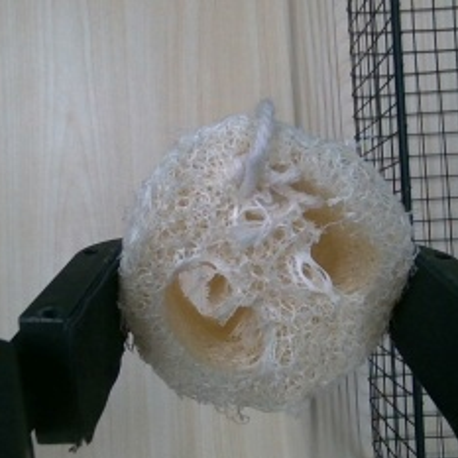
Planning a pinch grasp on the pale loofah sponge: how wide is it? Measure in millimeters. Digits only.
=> 52
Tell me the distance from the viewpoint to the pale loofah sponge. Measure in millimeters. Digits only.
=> 73
